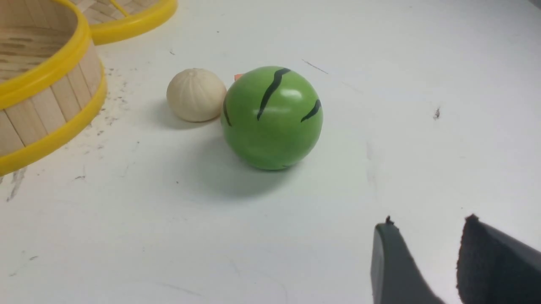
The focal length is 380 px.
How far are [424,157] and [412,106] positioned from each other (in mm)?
71

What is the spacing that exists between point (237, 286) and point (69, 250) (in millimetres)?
111

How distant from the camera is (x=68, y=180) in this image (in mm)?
289

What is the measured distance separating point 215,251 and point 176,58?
0.847 ft

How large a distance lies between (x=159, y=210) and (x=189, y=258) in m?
0.047

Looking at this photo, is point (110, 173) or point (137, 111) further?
point (137, 111)

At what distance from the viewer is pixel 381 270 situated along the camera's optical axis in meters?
0.089

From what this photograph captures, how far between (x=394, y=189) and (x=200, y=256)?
14.8 cm

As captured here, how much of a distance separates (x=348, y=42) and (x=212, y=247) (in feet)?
1.034

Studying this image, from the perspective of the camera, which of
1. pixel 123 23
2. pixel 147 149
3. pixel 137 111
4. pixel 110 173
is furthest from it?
pixel 123 23

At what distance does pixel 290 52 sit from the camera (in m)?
0.440

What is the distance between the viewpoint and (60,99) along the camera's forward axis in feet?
0.997

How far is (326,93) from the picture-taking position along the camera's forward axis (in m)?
0.379

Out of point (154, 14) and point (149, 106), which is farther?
point (154, 14)

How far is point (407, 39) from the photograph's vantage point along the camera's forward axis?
1.531ft

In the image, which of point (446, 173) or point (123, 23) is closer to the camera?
point (446, 173)

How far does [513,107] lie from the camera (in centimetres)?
36.4

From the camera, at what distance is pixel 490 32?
48.0cm

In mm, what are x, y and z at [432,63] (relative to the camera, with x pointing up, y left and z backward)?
(105, -169, -423)

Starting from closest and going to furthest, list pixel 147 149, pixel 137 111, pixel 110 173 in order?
pixel 110 173, pixel 147 149, pixel 137 111

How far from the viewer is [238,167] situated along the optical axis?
0.301 metres

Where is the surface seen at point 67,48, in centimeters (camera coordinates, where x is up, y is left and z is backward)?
(8.8, 16.7, -30.6)

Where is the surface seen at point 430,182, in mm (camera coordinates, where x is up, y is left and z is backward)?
(-18, -115, -292)
